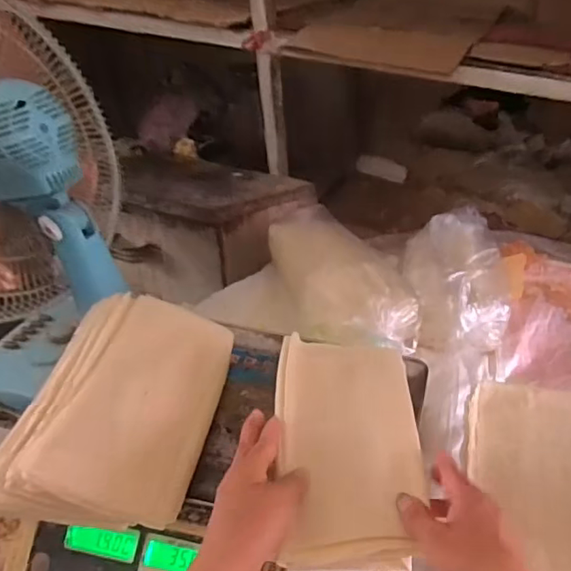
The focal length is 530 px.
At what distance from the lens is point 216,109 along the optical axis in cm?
159.0

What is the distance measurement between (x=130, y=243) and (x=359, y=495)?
71.8 centimetres

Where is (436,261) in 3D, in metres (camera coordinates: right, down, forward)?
(0.222, -0.033, 0.774)

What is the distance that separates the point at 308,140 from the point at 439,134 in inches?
19.53

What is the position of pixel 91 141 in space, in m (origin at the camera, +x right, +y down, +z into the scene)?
(-0.262, -0.191, 0.887)

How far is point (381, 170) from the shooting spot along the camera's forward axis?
1388 millimetres

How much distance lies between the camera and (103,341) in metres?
0.536

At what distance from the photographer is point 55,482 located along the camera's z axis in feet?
1.311

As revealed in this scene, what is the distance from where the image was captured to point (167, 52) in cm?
152.2

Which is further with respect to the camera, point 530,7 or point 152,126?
point 152,126

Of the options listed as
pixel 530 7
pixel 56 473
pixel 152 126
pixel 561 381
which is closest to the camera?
pixel 56 473

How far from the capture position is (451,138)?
1703mm

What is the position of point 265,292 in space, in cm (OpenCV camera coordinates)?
(-2.4, 1.7, 84.8)

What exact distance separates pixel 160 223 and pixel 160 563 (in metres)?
0.616

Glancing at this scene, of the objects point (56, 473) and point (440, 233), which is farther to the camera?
point (440, 233)

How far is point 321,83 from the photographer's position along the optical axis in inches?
54.40

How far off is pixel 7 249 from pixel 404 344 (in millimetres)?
555

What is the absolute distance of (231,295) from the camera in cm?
84.0

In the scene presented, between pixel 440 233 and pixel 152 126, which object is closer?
pixel 440 233

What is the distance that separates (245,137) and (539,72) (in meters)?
0.931

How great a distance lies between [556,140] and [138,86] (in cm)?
115.4

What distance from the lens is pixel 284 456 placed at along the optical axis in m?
0.430

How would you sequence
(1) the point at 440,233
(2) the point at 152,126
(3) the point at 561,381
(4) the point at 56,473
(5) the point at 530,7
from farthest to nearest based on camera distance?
(2) the point at 152,126 → (5) the point at 530,7 → (1) the point at 440,233 → (3) the point at 561,381 → (4) the point at 56,473
